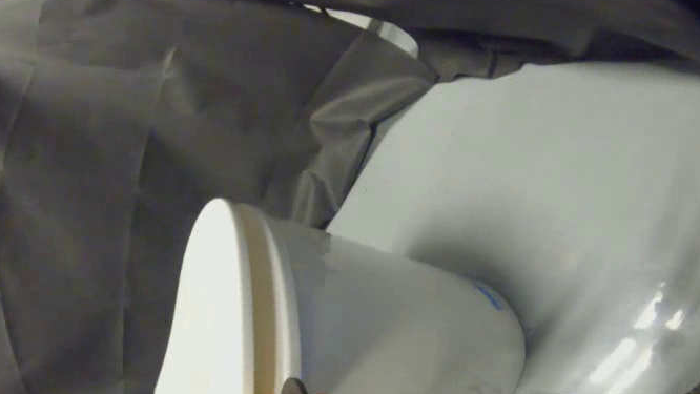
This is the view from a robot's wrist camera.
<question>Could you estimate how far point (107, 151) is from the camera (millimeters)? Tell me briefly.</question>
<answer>I'd estimate 704mm.</answer>
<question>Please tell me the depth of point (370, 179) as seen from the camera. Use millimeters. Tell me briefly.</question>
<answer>About 911mm from the camera.</answer>
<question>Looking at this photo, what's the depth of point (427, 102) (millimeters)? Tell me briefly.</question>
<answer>I'd estimate 773mm.</answer>
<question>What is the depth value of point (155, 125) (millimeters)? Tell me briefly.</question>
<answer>Somewhere near 765mm.</answer>
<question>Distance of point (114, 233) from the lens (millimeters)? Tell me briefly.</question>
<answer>Roughly 747mm.</answer>
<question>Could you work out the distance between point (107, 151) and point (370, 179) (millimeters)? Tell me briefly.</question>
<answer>Around 700mm, point to point.</answer>
